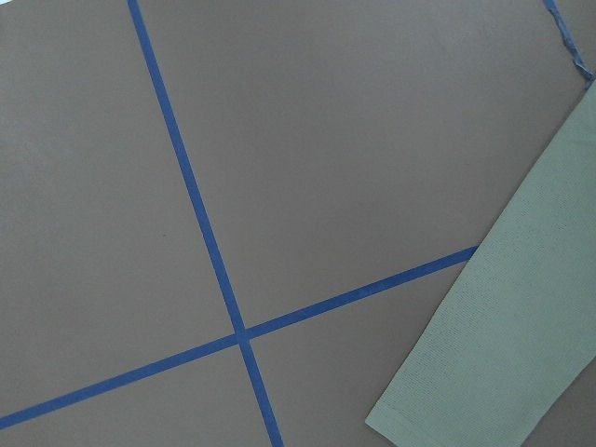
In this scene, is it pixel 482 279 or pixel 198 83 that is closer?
pixel 482 279

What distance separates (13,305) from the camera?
1.324 ft

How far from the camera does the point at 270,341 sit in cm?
39.7

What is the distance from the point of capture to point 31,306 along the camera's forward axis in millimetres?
403

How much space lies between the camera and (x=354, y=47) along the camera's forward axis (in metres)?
0.435

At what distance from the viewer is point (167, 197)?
41.6 cm

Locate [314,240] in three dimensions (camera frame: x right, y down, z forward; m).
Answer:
(0.015, 0.014, 0.409)

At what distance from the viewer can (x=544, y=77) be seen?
42.9 cm

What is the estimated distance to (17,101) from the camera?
43.1 centimetres

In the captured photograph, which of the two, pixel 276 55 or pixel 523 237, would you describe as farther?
pixel 276 55

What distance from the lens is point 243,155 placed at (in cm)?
42.1

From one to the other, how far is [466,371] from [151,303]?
0.294 m

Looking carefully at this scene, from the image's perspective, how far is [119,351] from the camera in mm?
397

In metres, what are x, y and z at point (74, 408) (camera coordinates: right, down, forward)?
(-0.202, 0.165, 0.391)

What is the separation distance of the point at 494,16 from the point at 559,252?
0.803ft

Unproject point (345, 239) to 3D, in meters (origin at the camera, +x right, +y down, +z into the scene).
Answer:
(0.044, 0.013, 0.409)

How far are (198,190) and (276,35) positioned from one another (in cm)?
17.5

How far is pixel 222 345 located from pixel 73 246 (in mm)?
170

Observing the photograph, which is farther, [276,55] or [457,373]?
[276,55]

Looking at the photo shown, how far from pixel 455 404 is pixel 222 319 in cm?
22.4

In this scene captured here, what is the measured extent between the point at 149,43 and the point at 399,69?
0.253 meters
